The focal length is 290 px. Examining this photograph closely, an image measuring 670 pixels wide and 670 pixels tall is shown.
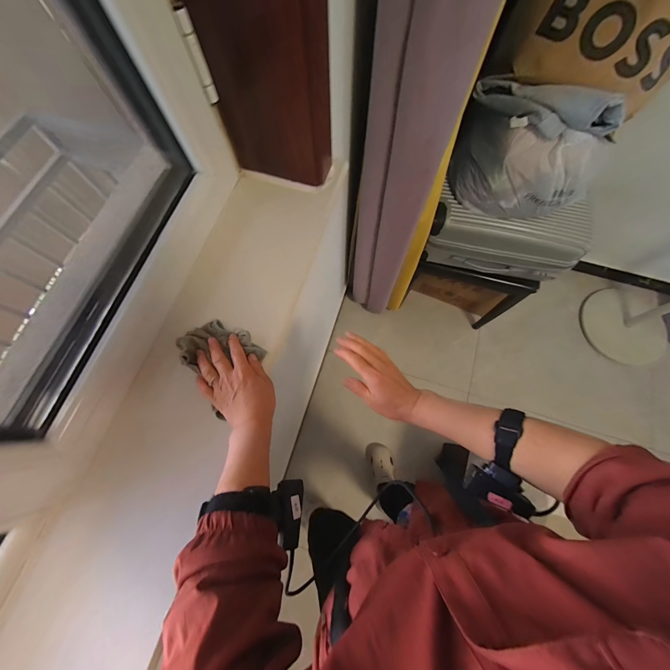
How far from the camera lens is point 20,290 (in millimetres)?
960

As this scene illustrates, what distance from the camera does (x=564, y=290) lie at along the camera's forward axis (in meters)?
1.149

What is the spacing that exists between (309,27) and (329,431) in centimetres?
112.6

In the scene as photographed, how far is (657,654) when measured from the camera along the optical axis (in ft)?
0.381

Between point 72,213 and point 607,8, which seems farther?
point 72,213

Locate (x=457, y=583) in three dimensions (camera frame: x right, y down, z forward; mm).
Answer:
(84, 171, 196)

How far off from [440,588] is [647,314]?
138.9 centimetres

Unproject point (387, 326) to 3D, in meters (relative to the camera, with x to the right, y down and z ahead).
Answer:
(0.235, -0.038, 1.276)

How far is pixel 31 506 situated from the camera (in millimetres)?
342

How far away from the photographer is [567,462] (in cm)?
29.2

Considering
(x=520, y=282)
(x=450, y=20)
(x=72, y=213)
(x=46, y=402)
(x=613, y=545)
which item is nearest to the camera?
(x=613, y=545)

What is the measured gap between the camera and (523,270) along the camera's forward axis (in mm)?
822

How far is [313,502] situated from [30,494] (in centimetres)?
89.2

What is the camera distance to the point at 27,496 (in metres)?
0.337

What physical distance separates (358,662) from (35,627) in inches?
18.07

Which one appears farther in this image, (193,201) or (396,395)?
(193,201)

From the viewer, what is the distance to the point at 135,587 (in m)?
0.454

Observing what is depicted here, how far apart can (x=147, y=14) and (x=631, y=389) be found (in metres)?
1.623

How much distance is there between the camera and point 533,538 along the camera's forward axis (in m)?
0.210

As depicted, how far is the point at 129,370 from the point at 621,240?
146.8 cm

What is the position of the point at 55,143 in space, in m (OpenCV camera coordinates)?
(-0.882, -0.604, 0.902)

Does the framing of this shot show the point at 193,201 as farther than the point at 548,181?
No

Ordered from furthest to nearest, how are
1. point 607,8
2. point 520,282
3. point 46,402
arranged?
point 520,282 > point 607,8 > point 46,402
